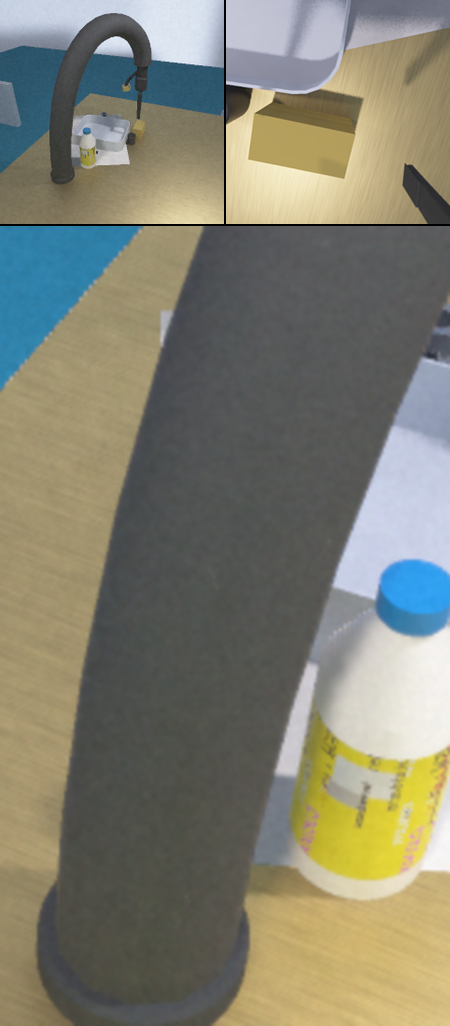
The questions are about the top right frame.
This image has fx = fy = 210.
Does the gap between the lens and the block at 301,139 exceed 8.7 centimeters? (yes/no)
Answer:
Yes
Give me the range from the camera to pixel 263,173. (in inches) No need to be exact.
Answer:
9 inches
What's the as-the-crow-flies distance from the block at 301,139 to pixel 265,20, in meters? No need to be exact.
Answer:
0.12 meters
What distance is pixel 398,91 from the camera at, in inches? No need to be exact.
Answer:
9 inches
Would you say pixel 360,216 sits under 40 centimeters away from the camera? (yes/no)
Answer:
Yes
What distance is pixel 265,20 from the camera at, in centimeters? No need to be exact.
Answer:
20 centimeters
